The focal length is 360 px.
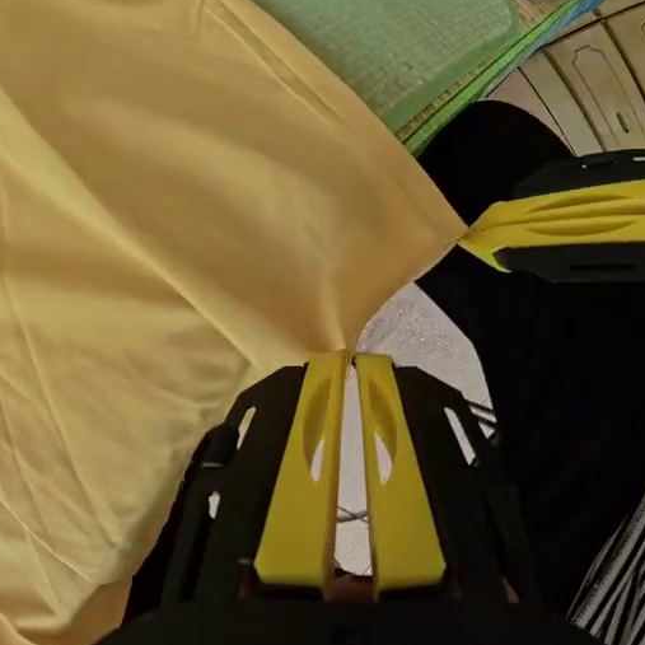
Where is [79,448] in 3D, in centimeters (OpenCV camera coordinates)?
(-14.5, 6.9, 17.6)

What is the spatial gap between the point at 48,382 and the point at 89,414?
3.2 cm

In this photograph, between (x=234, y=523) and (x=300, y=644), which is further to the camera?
(x=234, y=523)

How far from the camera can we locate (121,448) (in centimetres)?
18.4

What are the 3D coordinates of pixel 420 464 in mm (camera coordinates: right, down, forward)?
(23, 34, 79)

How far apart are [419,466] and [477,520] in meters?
0.02

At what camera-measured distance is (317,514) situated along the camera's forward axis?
68mm

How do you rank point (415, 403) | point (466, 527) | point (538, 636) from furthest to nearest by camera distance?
1. point (415, 403)
2. point (466, 527)
3. point (538, 636)

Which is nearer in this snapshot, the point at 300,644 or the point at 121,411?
the point at 300,644

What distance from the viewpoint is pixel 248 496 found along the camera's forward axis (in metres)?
0.07

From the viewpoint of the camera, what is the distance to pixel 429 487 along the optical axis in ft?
0.24

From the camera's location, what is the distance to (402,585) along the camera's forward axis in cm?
5.4

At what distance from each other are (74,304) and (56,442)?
0.08 metres

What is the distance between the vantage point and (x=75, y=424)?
0.18m

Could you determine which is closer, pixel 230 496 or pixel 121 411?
pixel 230 496

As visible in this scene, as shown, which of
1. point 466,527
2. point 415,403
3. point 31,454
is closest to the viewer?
point 466,527

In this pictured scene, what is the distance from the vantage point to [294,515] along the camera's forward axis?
2.69 inches

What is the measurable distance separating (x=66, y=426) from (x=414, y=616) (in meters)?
0.21

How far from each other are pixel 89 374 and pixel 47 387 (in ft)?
0.10

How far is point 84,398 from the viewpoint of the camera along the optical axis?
179mm

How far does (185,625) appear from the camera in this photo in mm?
43

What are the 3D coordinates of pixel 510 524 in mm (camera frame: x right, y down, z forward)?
(41, 43, 62)

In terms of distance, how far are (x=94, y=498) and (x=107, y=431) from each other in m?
0.04
